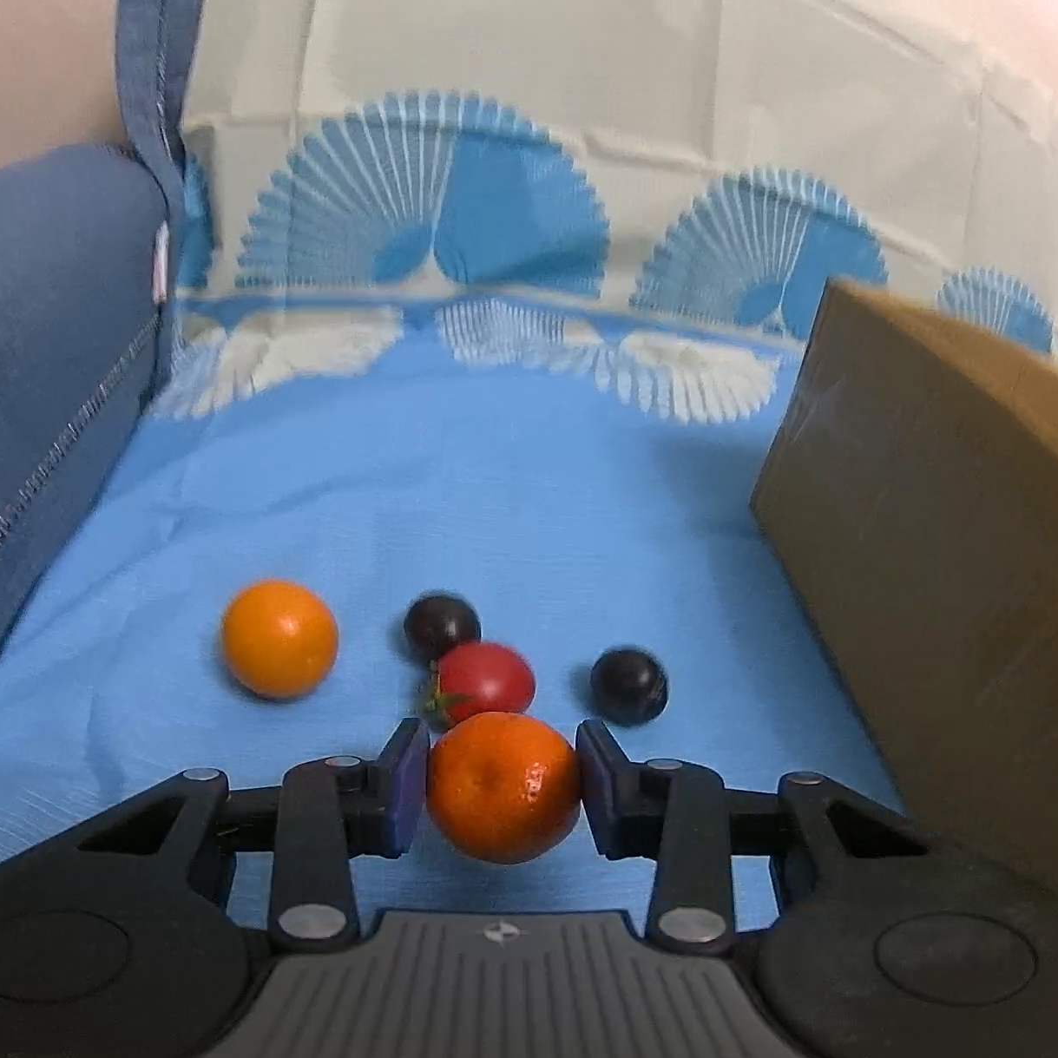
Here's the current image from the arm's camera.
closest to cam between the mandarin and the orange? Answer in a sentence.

Pretty sure it's the mandarin.

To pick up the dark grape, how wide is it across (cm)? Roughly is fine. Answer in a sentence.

It measures about 3 cm.

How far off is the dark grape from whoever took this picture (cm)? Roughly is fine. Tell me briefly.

21 cm or so.

